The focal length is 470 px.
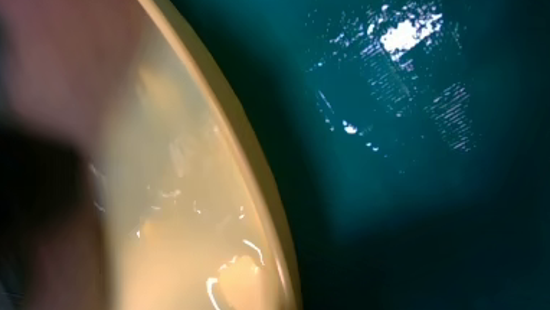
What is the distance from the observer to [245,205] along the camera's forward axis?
9.1 centimetres

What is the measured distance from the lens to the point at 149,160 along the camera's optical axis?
0.096 meters

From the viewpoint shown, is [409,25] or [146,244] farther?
[146,244]

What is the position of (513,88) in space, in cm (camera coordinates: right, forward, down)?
(3.7, 7.1, -1.0)

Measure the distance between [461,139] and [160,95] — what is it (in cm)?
5.5

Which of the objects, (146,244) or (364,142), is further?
(146,244)

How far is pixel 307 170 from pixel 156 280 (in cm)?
4.6

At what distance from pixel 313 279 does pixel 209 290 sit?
0.076ft

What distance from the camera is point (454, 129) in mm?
76

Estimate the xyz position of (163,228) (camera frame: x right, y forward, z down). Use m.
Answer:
(-0.024, 0.101, 0.016)

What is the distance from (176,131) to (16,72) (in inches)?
1.51

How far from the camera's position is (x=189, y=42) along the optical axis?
3.39 inches

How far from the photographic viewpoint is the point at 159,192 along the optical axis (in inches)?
3.86

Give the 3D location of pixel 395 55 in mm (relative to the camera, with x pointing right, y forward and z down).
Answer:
(20, 76, -16)

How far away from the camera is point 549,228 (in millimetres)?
74

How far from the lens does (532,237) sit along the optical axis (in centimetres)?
7.6

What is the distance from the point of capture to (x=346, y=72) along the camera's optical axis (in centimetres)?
8.0

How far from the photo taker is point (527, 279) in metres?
0.078

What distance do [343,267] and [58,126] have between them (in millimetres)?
67

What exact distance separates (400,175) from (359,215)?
0.011m
